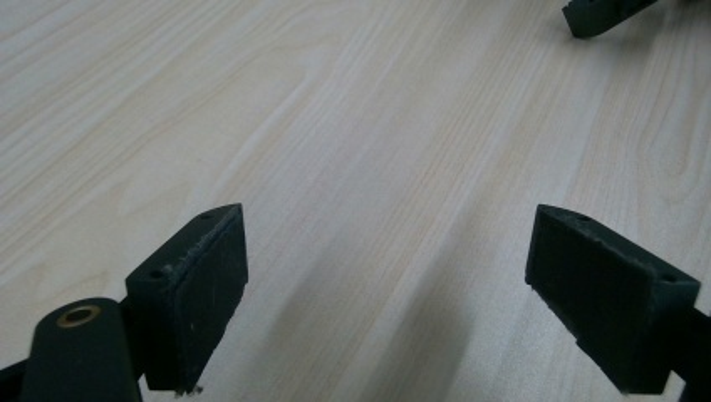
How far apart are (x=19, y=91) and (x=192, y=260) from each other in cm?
16.5

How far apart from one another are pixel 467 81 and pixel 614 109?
68 millimetres

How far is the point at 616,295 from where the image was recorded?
0.229ft

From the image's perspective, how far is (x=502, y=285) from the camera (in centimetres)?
12.9

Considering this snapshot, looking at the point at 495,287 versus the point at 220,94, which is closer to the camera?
the point at 495,287

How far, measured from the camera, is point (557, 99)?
16.8 centimetres

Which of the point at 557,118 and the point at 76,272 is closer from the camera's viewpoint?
the point at 76,272

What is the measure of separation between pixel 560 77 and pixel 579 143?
0.04m

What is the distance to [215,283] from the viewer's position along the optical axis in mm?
77

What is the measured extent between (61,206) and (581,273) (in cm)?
17.4

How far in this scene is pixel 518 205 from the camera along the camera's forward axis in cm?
14.3

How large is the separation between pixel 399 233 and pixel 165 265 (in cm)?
8.8

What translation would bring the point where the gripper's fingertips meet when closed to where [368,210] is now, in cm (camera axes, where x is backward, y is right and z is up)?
(-2.8, -0.5, 0.4)

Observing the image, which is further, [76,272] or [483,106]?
[483,106]

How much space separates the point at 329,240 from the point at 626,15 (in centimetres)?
17.2

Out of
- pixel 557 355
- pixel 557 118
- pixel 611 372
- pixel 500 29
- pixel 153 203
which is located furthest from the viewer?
pixel 500 29

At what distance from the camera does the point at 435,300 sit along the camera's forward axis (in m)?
0.13

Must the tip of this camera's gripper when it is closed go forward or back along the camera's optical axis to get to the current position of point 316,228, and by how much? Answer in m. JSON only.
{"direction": "forward", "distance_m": 0.024}

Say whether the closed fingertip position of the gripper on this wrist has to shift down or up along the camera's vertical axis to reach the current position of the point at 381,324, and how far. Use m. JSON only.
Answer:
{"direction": "down", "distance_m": 0.034}

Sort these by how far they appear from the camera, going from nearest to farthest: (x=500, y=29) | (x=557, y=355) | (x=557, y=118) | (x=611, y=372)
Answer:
(x=611, y=372), (x=557, y=355), (x=557, y=118), (x=500, y=29)

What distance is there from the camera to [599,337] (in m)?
0.07

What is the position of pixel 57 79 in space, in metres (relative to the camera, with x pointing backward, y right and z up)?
(-0.167, -0.138, 0.056)

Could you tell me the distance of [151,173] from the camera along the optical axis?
146mm

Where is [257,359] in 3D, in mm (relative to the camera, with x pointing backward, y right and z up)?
(-117, -32, -51)

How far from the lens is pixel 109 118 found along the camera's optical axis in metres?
0.16

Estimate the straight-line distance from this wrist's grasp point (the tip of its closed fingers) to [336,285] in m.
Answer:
0.03

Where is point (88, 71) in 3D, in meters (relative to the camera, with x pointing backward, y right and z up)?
(-0.170, -0.126, 0.061)
